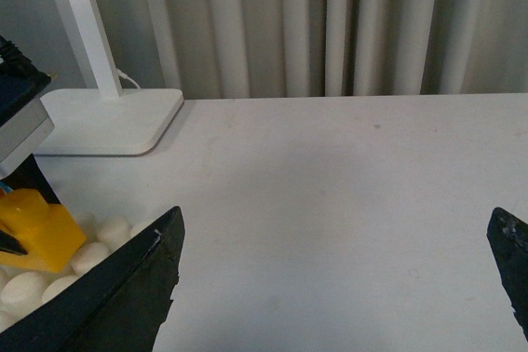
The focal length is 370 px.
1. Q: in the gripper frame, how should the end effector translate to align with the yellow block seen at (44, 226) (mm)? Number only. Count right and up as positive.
[-165, -94]
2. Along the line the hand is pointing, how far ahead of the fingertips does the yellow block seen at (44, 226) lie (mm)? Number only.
90
